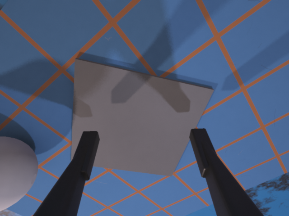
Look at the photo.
What forward advance puts the fingertips level with the tile in millimetres?
Answer: 19 mm
